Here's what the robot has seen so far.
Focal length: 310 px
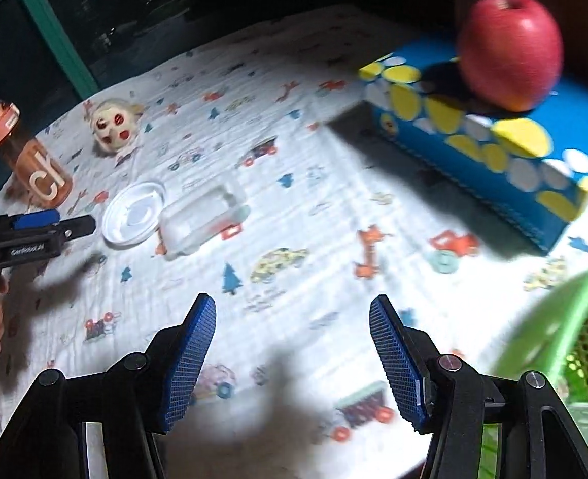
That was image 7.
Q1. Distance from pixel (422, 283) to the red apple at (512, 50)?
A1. Roughly 6.8 inches.

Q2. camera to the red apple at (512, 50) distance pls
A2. About 5.1 inches from the camera.

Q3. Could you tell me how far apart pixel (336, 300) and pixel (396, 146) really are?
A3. ~6.7 inches

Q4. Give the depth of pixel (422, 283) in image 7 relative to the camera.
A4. 8.4 inches or so.

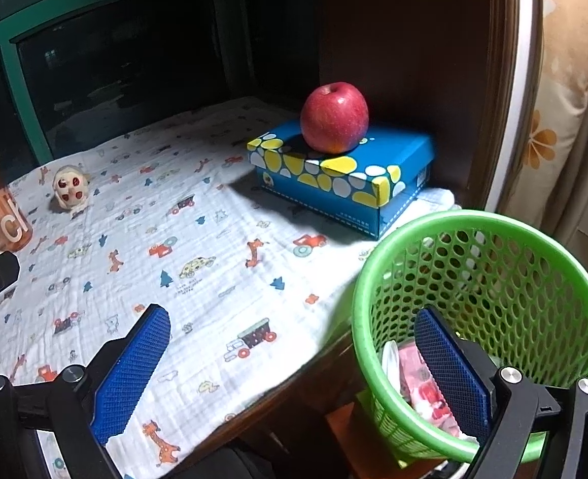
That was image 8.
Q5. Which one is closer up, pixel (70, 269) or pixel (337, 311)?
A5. Looks like pixel (337, 311).

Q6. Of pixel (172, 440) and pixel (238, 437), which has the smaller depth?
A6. Pixel (172, 440) is nearer the lens.

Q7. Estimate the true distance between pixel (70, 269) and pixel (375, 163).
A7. That's roughly 18.3 inches.

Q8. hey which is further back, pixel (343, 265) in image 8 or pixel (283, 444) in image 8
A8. Pixel (283, 444) in image 8 lies farther out.

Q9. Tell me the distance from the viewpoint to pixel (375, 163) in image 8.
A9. It's roughly 13.4 inches from the lens.

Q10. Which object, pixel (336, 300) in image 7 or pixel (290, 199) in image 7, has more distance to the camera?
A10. Pixel (290, 199) in image 7, I'd say.

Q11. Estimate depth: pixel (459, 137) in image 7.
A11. I'd say 7.8 inches.

